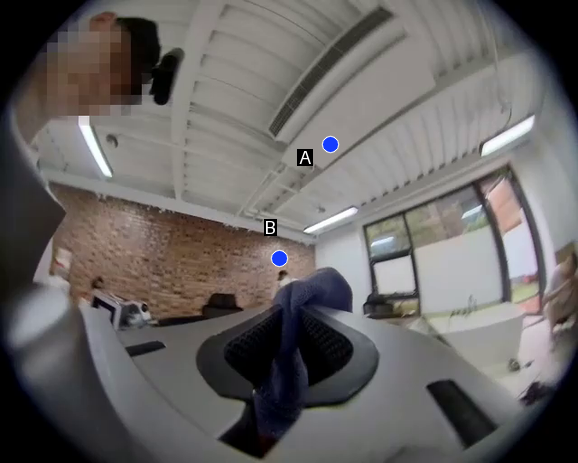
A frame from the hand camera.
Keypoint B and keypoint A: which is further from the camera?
That's keypoint B.
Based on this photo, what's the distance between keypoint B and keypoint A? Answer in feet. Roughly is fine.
Just about 9 feet.
